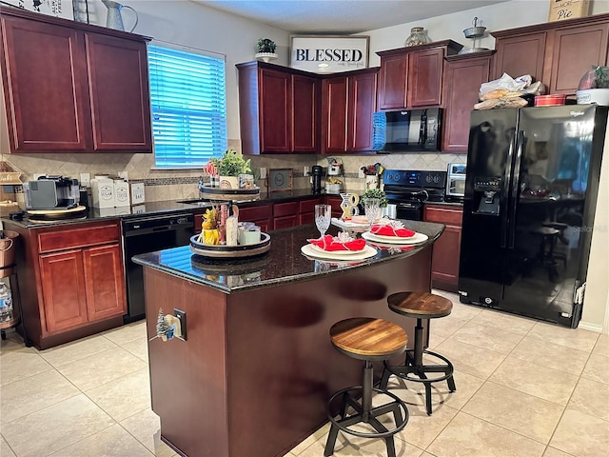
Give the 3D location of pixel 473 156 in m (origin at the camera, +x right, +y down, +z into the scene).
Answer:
(1.55, -0.66, 3.81)

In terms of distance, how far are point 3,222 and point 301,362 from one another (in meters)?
2.61

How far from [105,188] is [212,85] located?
1.80 m

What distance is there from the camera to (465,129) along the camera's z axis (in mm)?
4230

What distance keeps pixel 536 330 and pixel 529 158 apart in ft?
4.73

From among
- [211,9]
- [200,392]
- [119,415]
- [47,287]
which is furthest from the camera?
[211,9]

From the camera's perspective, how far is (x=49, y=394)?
2471 millimetres

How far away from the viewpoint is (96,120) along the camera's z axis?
11.1ft

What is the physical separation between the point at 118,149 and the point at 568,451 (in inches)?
147

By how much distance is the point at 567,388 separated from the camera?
2.58 meters

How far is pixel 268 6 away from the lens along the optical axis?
173 inches

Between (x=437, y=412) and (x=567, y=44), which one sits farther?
(x=567, y=44)

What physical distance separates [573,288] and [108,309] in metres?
3.80

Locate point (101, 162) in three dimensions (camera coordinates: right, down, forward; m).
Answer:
(-1.84, -0.60, 3.75)

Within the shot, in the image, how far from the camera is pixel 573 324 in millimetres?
3488

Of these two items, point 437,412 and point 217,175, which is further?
point 437,412

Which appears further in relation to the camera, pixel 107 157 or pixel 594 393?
pixel 107 157

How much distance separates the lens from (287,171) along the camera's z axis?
18.1ft

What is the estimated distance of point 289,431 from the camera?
1995 millimetres

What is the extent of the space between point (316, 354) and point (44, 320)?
210 cm

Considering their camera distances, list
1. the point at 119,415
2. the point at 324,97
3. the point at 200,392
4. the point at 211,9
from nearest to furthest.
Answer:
the point at 200,392 → the point at 119,415 → the point at 211,9 → the point at 324,97

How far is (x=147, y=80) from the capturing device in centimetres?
373

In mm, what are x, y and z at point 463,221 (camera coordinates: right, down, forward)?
(1514, -68, 3941)
